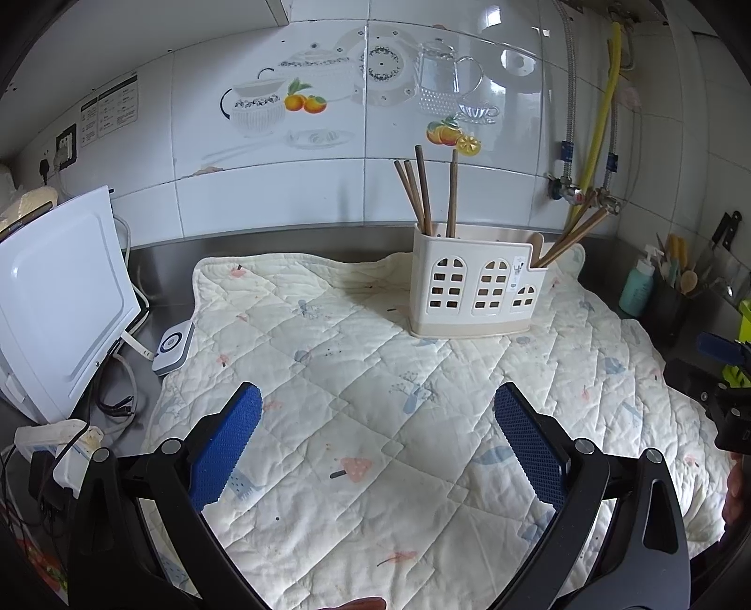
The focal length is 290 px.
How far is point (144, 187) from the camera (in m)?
0.361
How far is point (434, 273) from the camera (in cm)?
34.5
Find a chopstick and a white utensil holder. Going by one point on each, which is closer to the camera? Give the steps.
Chopstick: pixel (601, 215), depth: about 26.9 cm
White utensil holder: pixel (475, 285), depth: about 35.2 cm
Depths: 26.9 < 35.2
Closer: chopstick
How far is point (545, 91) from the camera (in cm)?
37.0
